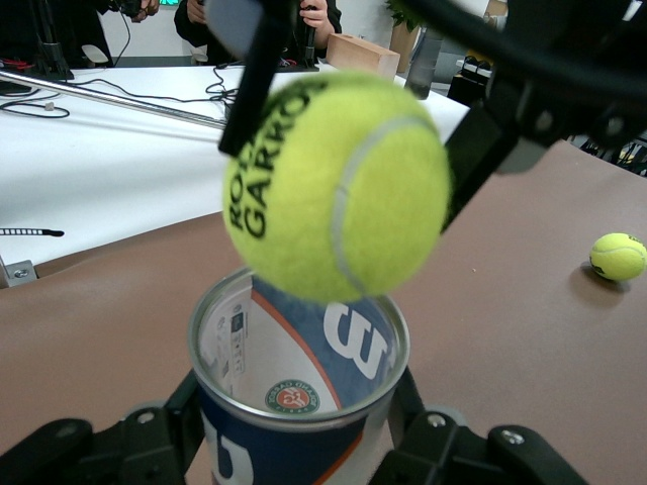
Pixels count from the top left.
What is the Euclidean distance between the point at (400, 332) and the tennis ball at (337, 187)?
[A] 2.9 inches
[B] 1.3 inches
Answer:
[A]
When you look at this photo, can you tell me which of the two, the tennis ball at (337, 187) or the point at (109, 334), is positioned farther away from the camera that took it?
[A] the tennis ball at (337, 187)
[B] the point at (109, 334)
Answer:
[B]
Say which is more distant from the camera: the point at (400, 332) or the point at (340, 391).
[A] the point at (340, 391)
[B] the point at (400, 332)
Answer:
[A]
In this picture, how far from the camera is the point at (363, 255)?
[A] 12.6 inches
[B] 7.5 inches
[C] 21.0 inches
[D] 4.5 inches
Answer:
[D]
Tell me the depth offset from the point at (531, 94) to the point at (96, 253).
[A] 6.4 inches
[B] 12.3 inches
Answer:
[B]
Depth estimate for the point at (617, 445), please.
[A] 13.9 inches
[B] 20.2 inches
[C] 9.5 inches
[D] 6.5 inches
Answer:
[A]
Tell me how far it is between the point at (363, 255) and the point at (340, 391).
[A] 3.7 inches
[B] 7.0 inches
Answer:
[A]
